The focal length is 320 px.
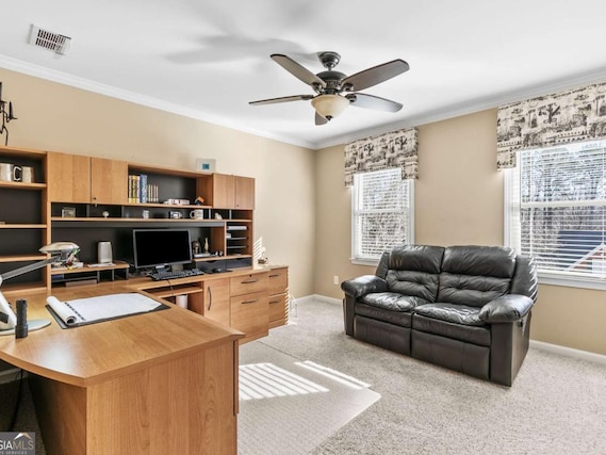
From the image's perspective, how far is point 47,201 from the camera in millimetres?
2624

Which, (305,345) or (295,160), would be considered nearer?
(305,345)

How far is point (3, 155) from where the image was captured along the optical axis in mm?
2665

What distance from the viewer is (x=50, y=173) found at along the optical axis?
2620 mm

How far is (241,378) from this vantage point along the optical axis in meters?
2.75

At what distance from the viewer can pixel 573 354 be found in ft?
10.2

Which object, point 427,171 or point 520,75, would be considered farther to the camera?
point 427,171

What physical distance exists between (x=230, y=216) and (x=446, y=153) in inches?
110

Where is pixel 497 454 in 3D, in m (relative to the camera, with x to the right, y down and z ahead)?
(1.10, 1.28, 1.81)

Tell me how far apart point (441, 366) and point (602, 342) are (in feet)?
5.07

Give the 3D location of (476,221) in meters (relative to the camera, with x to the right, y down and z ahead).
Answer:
(2.03, -0.07, 3.74)

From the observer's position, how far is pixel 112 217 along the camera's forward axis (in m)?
3.13

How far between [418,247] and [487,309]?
1.27 m

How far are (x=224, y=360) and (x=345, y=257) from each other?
12.5ft

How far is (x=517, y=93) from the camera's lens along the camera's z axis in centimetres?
335

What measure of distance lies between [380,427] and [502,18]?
2.82 meters

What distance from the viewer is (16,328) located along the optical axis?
1.49m

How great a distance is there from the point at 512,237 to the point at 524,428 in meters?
2.06

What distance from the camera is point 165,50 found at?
8.44 feet

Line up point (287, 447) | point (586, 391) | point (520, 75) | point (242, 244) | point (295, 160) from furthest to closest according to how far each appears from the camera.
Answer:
1. point (295, 160)
2. point (242, 244)
3. point (520, 75)
4. point (586, 391)
5. point (287, 447)

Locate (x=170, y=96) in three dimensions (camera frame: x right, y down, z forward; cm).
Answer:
(-141, -140, 349)

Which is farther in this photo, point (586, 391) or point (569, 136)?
point (569, 136)

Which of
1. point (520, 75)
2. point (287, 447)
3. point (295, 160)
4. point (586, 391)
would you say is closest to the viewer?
point (287, 447)
